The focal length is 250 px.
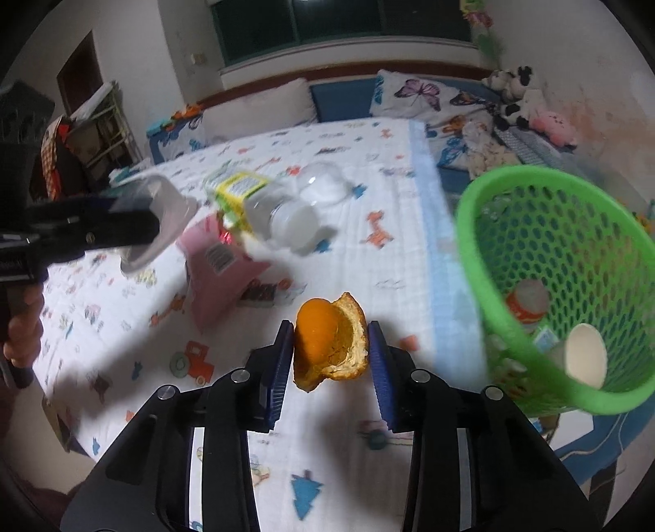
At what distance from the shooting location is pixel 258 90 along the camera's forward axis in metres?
1.29

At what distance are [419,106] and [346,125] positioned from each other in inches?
26.38

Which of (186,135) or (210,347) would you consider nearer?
(210,347)

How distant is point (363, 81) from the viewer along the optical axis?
0.98 m

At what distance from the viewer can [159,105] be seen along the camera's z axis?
3.975ft

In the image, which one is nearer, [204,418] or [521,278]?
[204,418]

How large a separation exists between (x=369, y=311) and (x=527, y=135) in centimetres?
112.0

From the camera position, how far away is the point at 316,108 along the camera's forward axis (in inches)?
43.07

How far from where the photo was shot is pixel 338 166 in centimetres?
33.7

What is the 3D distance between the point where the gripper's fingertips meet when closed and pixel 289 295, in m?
0.07

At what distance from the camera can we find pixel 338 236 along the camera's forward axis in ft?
0.76

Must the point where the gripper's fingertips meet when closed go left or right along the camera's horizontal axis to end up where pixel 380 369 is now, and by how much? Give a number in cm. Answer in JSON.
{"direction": "right", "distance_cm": 1.8}

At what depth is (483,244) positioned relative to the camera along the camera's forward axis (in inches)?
9.52

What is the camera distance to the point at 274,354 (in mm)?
93

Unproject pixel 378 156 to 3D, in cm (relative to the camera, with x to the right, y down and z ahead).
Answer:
(7.2, -16.0, 34.7)

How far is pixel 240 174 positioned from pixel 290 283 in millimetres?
135

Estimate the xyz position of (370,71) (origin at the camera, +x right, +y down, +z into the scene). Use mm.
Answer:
(238, -1116, 1134)

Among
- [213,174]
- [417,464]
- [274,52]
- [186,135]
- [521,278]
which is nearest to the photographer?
[417,464]

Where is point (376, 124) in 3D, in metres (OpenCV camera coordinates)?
(0.099, -0.295, 0.470)

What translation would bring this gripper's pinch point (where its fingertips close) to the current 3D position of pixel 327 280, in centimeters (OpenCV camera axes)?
(-0.3, -2.4, 6.8)

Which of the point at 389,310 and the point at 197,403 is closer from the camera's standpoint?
the point at 197,403

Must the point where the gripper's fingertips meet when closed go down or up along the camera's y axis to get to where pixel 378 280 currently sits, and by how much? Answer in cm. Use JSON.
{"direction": "up", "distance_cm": 2.4}

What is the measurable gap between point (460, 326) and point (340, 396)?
88 mm

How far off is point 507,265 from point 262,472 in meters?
0.35

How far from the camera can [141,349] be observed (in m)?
0.17

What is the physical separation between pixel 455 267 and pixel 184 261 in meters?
0.27

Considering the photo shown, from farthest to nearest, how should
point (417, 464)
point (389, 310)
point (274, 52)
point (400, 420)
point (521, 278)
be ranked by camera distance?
point (274, 52) > point (521, 278) > point (389, 310) > point (400, 420) > point (417, 464)
